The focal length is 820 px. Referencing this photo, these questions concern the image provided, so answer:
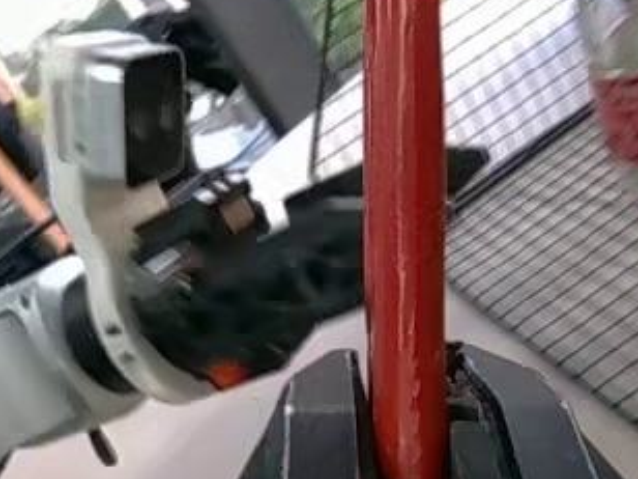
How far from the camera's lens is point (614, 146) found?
0.265m

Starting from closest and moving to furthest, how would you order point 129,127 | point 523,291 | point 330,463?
point 330,463
point 129,127
point 523,291

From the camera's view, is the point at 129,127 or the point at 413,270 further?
the point at 129,127

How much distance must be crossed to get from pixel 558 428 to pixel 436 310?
0.050 feet

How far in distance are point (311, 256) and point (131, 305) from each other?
0.080m

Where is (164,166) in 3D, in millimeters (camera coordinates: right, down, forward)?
(-50, -23, 269)

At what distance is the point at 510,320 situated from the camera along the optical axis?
33.3cm

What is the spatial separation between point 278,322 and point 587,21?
13.4 centimetres

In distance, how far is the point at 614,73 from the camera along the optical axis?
25.2cm

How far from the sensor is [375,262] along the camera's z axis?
0.250 ft

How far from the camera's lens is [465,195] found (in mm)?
428

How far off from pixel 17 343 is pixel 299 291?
13.0 centimetres

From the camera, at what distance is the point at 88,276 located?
27.3cm

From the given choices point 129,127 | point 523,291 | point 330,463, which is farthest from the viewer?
point 523,291

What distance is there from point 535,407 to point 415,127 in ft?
0.093

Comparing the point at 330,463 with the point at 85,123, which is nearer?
the point at 330,463

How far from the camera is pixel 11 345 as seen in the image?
0.292 metres

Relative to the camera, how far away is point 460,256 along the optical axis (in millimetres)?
389

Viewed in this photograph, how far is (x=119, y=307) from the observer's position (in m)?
0.262

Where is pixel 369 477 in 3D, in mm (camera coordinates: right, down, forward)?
(4, 21, 70)

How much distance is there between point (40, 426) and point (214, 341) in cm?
8.8

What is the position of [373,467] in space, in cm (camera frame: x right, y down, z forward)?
(0.5, 2.0, 7.2)
